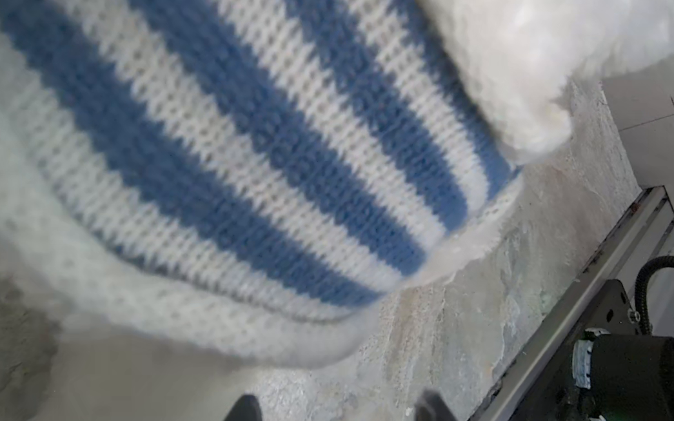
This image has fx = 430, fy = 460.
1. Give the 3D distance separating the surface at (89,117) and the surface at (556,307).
40.1 cm.
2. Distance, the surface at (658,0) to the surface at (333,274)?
8.6 cm.
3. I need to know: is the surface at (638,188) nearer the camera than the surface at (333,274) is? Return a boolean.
False
